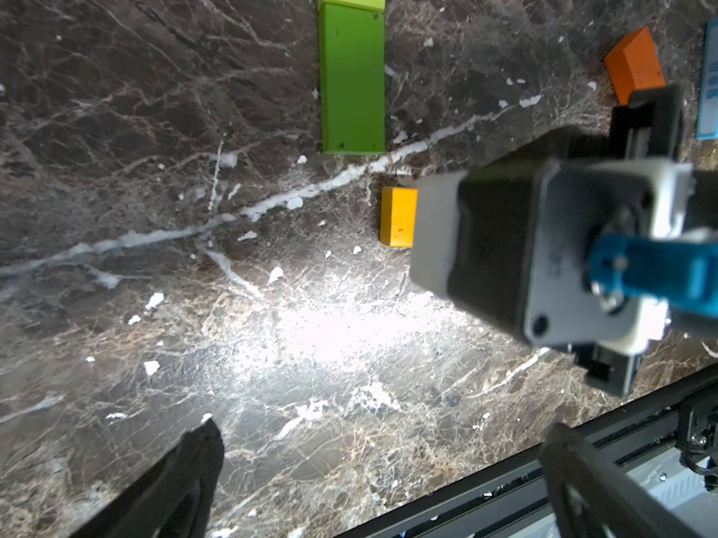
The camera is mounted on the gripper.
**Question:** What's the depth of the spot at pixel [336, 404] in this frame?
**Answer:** 19.8 centimetres.

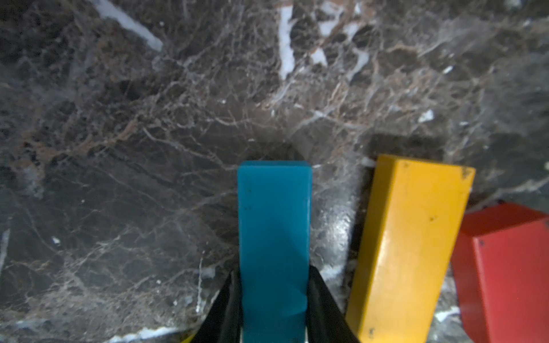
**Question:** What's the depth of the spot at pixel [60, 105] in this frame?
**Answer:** 8.8 centimetres.

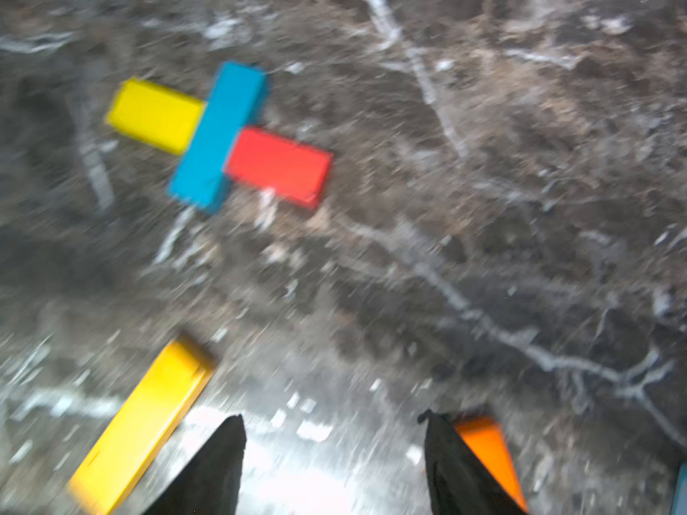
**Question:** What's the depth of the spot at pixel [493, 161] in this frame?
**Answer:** 18.7 centimetres.

